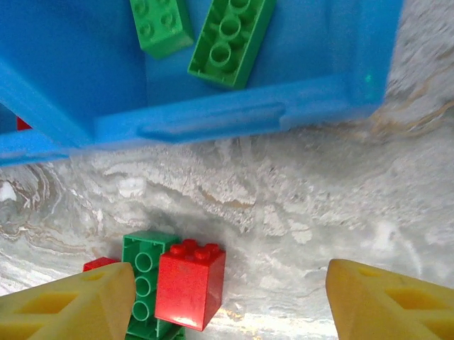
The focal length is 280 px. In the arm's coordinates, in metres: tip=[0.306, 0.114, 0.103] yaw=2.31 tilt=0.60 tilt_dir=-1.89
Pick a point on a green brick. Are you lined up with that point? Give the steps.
Green brick: at (145, 283)
Where the gripper would land if lowered vertically: (274, 234)
Gap right in the picture ≈ -0.083 m
Gap up in the picture ≈ -0.031 m
Picture right, in the arm's axes = (cos(yaw), sin(yaw)) = (cos(2.31), sin(2.31)) = (-0.674, 0.739)
Picture up, in the arm's axes = (-sin(yaw), cos(yaw)) = (-0.739, -0.674)
Move = gap right × picture right + gap up × picture up = -0.083 × (-0.674, 0.739) + (-0.031) × (-0.739, -0.674) = (0.079, -0.040) m
Goal = tip + move = (0.306, 0.114) + (0.079, -0.040) = (0.385, 0.074) m
Distance to move = √(0.079² + (-0.040)²) = 0.089 m
Lined up (within 0.02 m)? 0.089 ≥ 0.02, so no
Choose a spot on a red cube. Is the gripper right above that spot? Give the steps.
Red cube: at (190, 283)
Where the gripper would land if lowered vertically: (274, 234)
Gap right in the picture ≈ -0.043 m
Gap up in the picture ≈ -0.024 m
Picture right, in the arm's axes = (cos(yaw), sin(yaw)) = (cos(2.31), sin(2.31)) = (-0.674, 0.739)
Picture up, in the arm's axes = (-sin(yaw), cos(yaw)) = (-0.739, -0.674)
Move = gap right × picture right + gap up × picture up = -0.043 × (-0.674, 0.739) + (-0.024) × (-0.739, -0.674) = (0.047, -0.016) m
Goal = tip + move = (0.306, 0.114) + (0.047, -0.016) = (0.353, 0.098) m
Distance to move = √(0.047² + (-0.016)²) = 0.050 m
Lined up (within 0.02 m)? 0.050 ≥ 0.02, so no
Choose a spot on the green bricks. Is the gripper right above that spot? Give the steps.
Green bricks: at (231, 35)
Where the gripper would land if lowered vertically: (274, 234)
Gap right in the picture ≈ -0.015 m
Gap up in the picture ≈ 0.116 m
Picture right, in the arm's axes = (cos(yaw), sin(yaw)) = (cos(2.31), sin(2.31)) = (-0.674, 0.739)
Picture up, in the arm's axes = (-sin(yaw), cos(yaw)) = (-0.739, -0.674)
Move = gap right × picture right + gap up × picture up = -0.015 × (-0.674, 0.739) + 0.116 × (-0.739, -0.674) = (-0.076, -0.089) m
Goal = tip + move = (0.306, 0.114) + (-0.076, -0.089) = (0.230, 0.025) m
Distance to move = √((-0.076)² + (-0.089)²) = 0.117 m
Lined up (within 0.02 m)? 0.117 ≥ 0.02, so no
